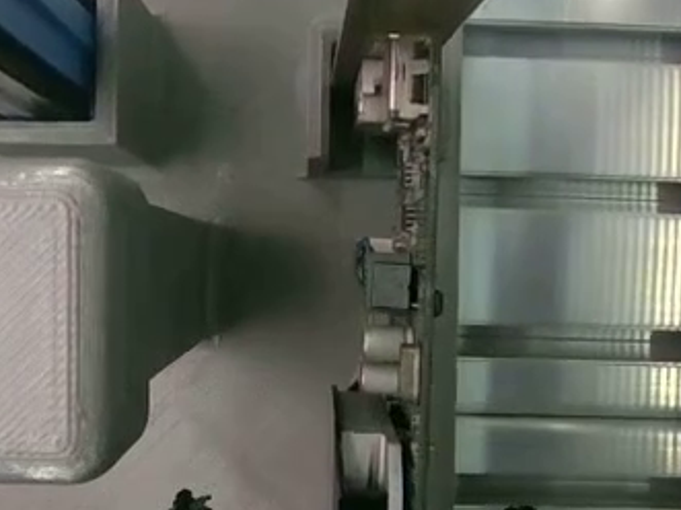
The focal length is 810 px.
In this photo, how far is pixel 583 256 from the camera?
217mm

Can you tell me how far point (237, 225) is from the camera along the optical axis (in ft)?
0.68

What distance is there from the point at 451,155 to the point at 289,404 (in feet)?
0.25

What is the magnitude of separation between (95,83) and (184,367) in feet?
0.25

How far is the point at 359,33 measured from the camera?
12.7 cm

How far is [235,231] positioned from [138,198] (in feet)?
0.42

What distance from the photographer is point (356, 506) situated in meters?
0.13

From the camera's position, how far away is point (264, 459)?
0.686 ft

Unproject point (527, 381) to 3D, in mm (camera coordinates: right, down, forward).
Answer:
(50, 34, 217)

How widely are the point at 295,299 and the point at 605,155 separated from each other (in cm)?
9.1

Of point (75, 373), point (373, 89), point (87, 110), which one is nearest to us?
point (75, 373)

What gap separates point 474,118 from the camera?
21.7cm

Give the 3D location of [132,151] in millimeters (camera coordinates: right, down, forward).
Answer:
(-47, -23, 182)

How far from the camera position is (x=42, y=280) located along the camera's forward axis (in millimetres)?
67

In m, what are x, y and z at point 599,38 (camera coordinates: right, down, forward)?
(0.068, -0.057, 0.217)

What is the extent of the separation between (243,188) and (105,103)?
49mm

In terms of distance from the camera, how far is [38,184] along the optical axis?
0.07 m

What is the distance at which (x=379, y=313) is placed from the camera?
5.52 inches

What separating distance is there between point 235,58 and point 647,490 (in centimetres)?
15.8

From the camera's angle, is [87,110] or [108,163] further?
[108,163]

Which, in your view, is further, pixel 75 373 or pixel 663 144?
pixel 663 144

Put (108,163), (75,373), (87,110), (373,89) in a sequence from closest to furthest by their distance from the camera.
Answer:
(75,373) < (373,89) < (87,110) < (108,163)

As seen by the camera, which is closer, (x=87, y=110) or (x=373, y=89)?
(x=373, y=89)
